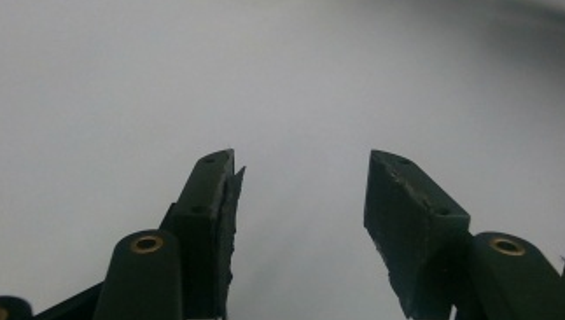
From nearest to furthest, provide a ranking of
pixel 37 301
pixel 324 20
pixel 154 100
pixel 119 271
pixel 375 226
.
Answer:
pixel 119 271
pixel 375 226
pixel 37 301
pixel 154 100
pixel 324 20

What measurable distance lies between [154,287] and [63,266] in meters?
0.155

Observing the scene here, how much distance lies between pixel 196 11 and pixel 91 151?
0.507ft

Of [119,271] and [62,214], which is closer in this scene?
[119,271]

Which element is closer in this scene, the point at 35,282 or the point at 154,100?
the point at 35,282

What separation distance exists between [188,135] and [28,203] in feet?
0.312

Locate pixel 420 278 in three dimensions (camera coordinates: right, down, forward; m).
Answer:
(0.028, 0.024, 0.077)

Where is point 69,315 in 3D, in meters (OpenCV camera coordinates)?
(-0.036, 0.027, 0.063)

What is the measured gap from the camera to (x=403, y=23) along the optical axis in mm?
327

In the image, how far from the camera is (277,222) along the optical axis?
0.684ft

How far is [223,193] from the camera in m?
0.089

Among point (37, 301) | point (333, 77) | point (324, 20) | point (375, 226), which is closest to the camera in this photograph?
point (375, 226)

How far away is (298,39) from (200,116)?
110mm

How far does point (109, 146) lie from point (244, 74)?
0.105 metres

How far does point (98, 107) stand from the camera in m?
0.244

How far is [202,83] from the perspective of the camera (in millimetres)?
265

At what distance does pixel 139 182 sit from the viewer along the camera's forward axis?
0.705 ft

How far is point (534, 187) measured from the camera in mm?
238

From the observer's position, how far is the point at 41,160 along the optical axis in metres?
0.217

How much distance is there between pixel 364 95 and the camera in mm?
272

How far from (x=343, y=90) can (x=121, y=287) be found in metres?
0.235

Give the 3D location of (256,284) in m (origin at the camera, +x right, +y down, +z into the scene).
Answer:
(-0.013, 0.061, 0.188)

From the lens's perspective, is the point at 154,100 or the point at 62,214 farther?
the point at 154,100
